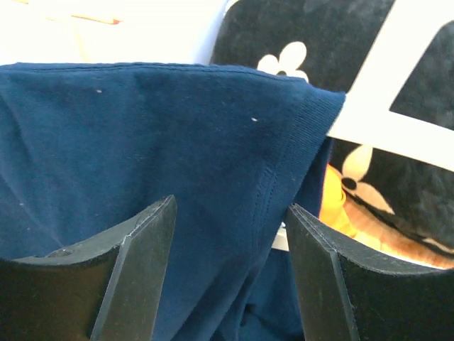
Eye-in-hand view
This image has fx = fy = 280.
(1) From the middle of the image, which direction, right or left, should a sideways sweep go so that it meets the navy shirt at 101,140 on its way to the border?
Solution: left
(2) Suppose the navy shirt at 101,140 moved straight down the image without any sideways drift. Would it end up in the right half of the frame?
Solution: no
